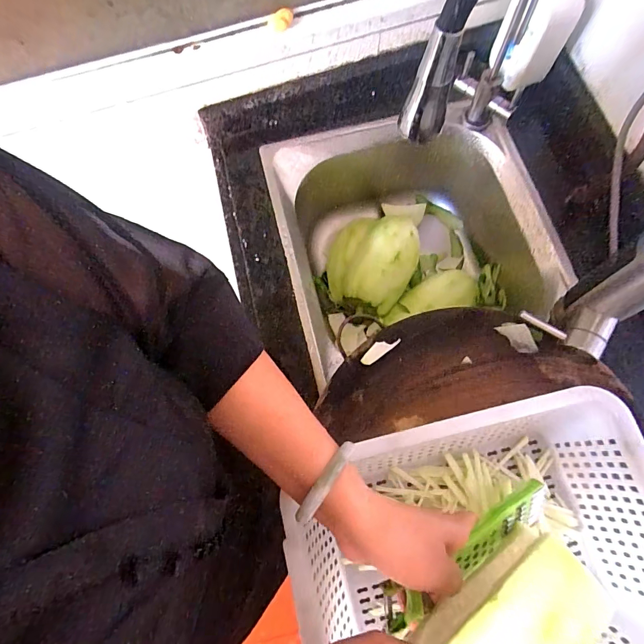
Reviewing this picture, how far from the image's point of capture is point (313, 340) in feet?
1.642

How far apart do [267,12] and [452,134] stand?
1.076 feet

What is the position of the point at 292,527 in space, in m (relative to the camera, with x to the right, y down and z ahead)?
(-0.025, 0.173, 0.327)

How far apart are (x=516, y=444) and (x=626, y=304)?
179 millimetres

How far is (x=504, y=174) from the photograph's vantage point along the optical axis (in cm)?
59.5

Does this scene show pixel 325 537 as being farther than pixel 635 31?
No

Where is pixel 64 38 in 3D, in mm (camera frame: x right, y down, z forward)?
(-317, -349, 479)

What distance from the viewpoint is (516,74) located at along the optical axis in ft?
1.936

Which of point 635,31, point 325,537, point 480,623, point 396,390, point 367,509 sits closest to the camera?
point 480,623

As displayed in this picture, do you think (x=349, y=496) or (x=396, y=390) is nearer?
(x=349, y=496)

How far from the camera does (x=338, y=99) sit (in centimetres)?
60.2

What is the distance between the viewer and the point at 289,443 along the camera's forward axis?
0.911 feet

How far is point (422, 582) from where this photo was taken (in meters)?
0.256

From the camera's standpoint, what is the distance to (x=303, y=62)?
21.76 inches

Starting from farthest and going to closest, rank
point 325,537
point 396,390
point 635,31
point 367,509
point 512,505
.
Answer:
point 635,31 > point 396,390 > point 325,537 > point 512,505 > point 367,509

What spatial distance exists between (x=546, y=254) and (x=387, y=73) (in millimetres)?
355

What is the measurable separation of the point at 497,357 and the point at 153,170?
0.585m

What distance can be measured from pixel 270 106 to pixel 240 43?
3.27 inches

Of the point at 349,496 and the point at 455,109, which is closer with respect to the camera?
the point at 349,496

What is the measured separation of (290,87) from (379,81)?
137mm

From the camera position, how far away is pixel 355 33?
543mm

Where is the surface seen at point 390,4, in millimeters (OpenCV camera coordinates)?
(97, -446, 547)

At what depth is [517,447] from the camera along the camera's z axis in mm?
413
